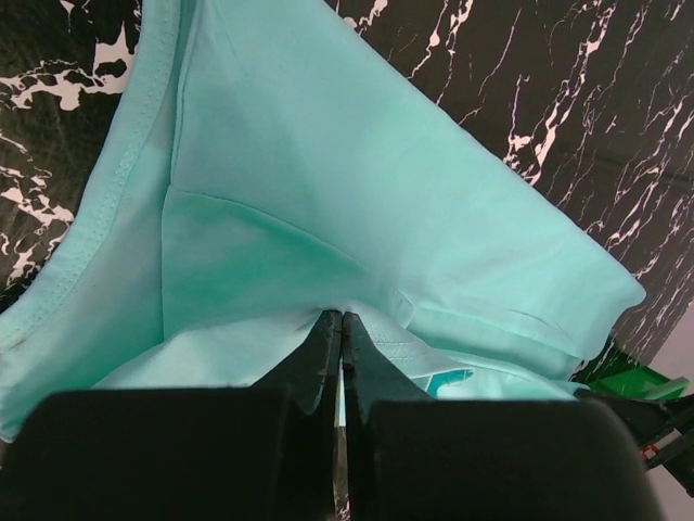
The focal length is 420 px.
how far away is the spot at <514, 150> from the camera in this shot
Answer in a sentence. Its depth is about 12 inches.
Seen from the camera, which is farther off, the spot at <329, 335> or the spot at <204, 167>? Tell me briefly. Looks like the spot at <204, 167>.
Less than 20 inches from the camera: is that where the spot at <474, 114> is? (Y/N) Y
